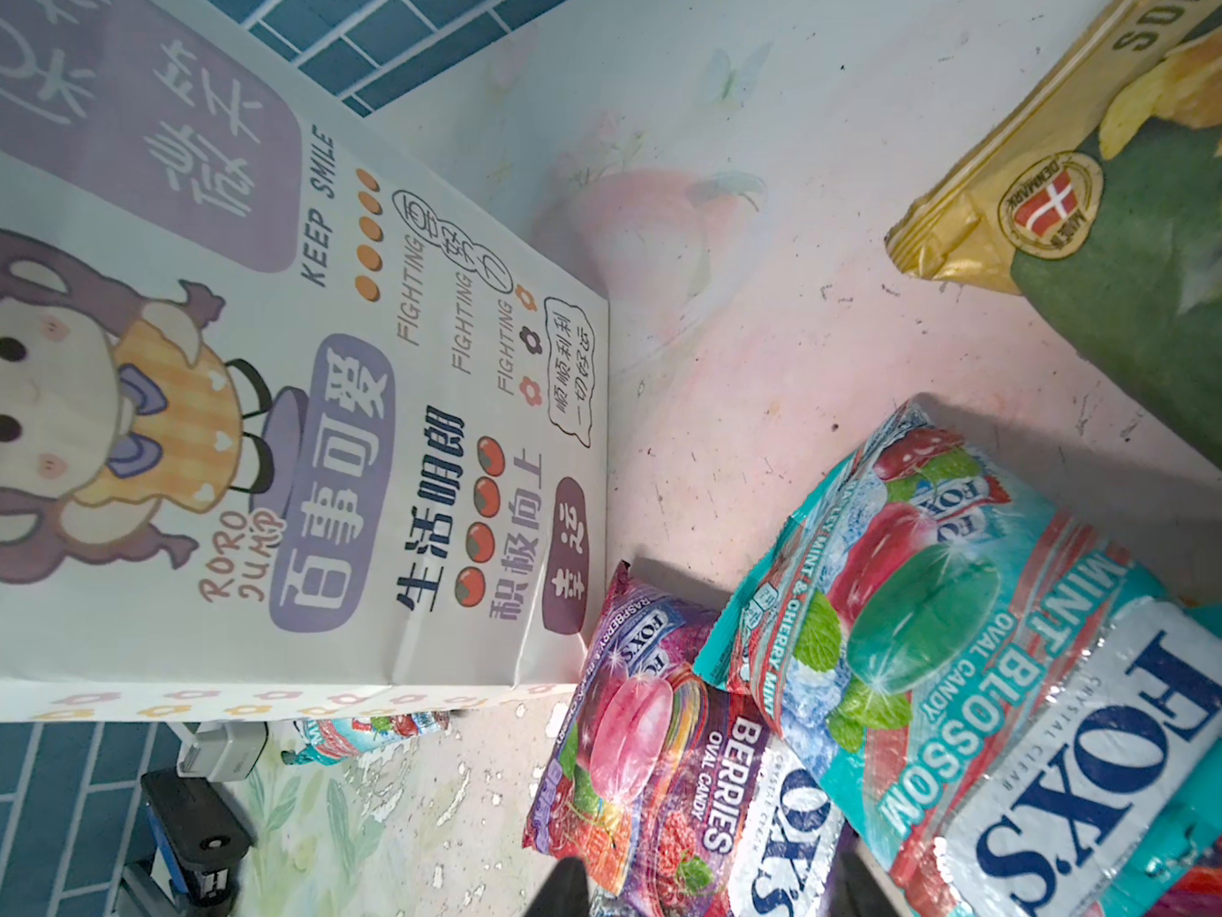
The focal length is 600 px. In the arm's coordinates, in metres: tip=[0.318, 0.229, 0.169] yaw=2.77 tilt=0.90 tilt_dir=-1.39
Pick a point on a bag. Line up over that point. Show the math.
Bag: at (1039, 727)
Going straight down, the gripper lands at: (879, 806)
Error right in the picture ≈ 0.044 m
Error up in the picture ≈ 0.022 m
Picture right, in the arm's axes = (cos(yaw), sin(yaw)) = (cos(2.77), sin(2.77)) = (-0.932, 0.363)
Picture up, in the arm's axes = (-sin(yaw), cos(yaw)) = (-0.363, -0.932)
Move = error right · picture right + error up · picture up = 0.044 · (-0.932, 0.363) + 0.022 · (-0.363, -0.932) = (-0.049, -0.005) m
New position = tip + move = (0.318, 0.229) + (-0.049, -0.005) = (0.269, 0.224) m
Distance to move = √((-0.049)² + (-0.005)²) = 0.049 m
Lined up to begin with (within 0.02 m)? 0.049 ≥ 0.02, so no
